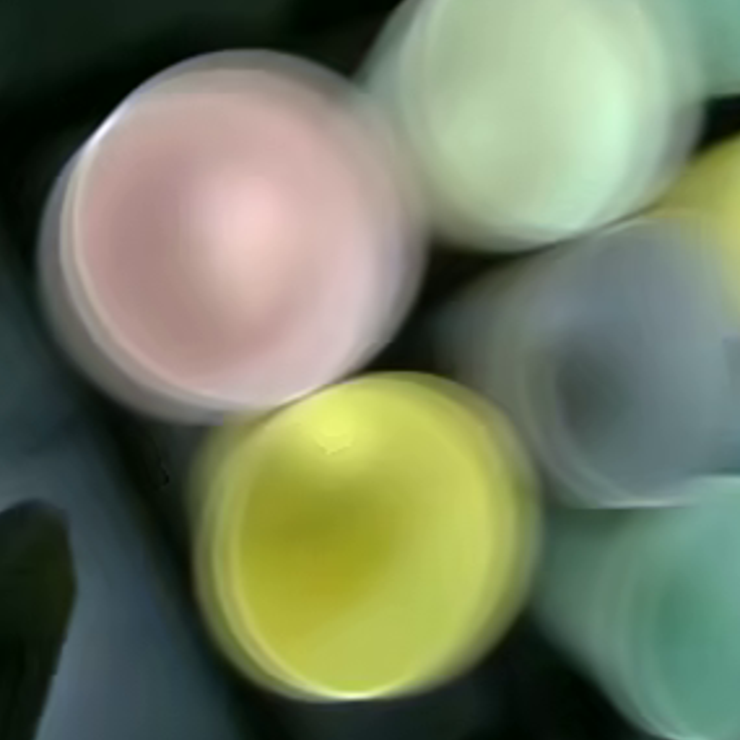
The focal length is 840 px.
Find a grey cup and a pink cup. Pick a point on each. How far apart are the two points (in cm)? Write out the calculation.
Grey cup: at (608, 364), depth: about 26.4 cm
Pink cup: at (234, 234), depth: about 20.9 cm
Gap in the image plane: about 11.4 cm
Depth gap = 26.4 - 20.9 = 5.5 cm
Distance = sqrt(gap in the image plane^2 + depth gap^2) = sqrt(11.4^2 + 5.5^2) = 12.7 cm
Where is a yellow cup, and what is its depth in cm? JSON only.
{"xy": [364, 533], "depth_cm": 22.5}
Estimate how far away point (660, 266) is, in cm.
27.3
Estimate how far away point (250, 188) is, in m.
0.209
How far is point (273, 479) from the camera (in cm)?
21.3
